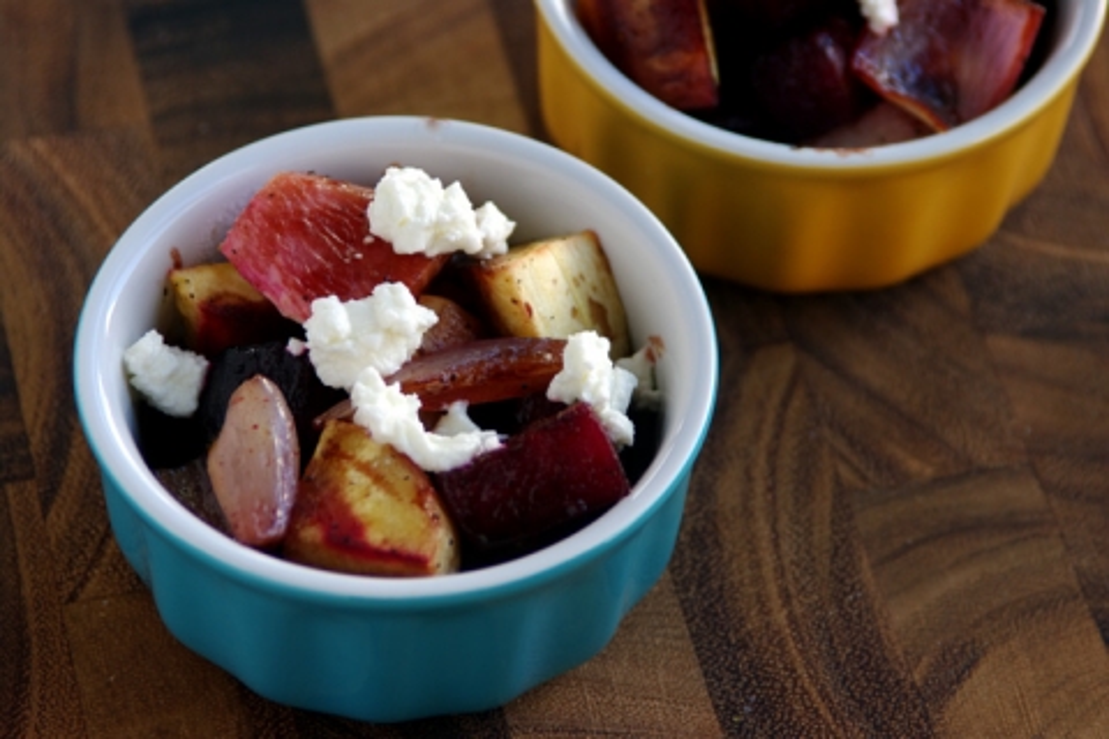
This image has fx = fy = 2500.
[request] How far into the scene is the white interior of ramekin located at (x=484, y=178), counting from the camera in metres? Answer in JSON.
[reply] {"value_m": 0.392}
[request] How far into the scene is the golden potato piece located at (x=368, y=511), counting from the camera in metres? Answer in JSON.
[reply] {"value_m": 0.345}
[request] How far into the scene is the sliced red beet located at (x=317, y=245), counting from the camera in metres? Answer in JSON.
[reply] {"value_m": 0.368}
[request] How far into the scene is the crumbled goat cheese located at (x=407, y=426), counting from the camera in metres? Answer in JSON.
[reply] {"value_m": 0.350}
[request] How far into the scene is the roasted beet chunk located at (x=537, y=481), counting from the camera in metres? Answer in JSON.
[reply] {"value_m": 0.350}
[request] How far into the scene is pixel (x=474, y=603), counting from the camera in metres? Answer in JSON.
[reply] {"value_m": 0.337}
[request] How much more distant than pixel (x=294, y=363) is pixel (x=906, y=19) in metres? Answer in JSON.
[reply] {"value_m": 0.059}
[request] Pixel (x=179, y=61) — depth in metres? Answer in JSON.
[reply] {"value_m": 0.456}
